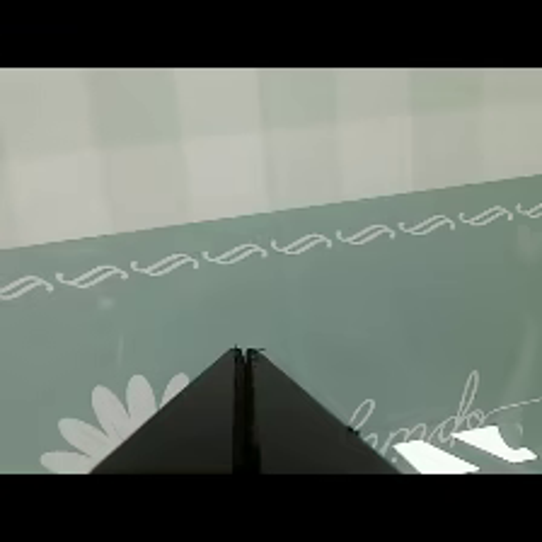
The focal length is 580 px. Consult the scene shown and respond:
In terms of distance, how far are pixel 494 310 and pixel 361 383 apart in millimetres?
86

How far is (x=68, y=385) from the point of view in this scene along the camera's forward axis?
0.280m

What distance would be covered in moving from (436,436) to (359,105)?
0.188 m

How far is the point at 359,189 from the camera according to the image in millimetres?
293

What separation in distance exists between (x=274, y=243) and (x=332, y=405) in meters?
0.094

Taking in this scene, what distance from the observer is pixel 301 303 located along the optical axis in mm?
298

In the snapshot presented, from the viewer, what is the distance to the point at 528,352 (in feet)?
1.091

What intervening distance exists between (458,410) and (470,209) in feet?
0.372

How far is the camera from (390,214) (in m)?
0.299

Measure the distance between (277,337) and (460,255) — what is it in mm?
109

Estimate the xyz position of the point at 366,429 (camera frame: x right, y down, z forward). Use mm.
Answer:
(63, 82, 320)

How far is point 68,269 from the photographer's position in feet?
0.887

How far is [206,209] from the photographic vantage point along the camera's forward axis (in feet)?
0.915

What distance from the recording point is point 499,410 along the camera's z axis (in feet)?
1.101

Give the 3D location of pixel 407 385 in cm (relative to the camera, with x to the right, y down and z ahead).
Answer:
(8.5, 5.8, 32.0)

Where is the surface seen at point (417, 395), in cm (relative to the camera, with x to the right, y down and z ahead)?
(9.1, 6.4, 32.2)

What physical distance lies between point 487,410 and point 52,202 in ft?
0.856

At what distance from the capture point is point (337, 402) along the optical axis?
313 mm
